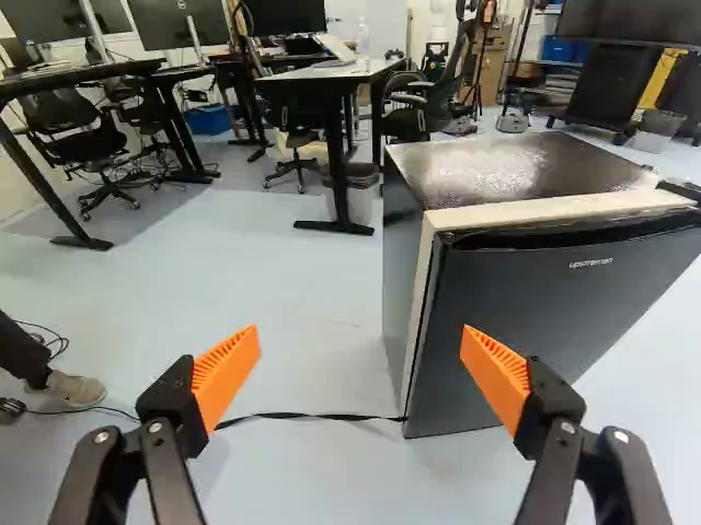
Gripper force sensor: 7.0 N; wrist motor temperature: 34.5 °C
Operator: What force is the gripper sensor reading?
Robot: 7.0 N
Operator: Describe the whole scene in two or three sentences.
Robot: A robot gripper points into an office or lab with a pale floor, and a dark mini fridge with its door closed or nearly closed stands on the right. Behind it are desks with black legs, monitors and black office chairs. Part of a person's leg and shoe shows at the left edge, and a dark cable runs along the floor.
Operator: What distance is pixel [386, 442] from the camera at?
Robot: 33.6 in
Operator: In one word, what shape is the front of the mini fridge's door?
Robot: Rectangular
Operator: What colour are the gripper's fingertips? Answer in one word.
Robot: Orange
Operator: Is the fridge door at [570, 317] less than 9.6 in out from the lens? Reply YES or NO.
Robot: NO
